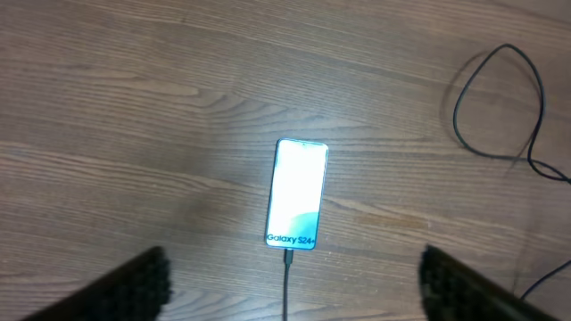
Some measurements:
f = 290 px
**What distance separates the spot at pixel (277,96) from the camera? Use cm.**
43.1

**distance from camera to the spot at pixel (362,260)? Use cm.**
44.8

**i need the depth for the spot at pixel (121,163)
Use cm.**
39.6

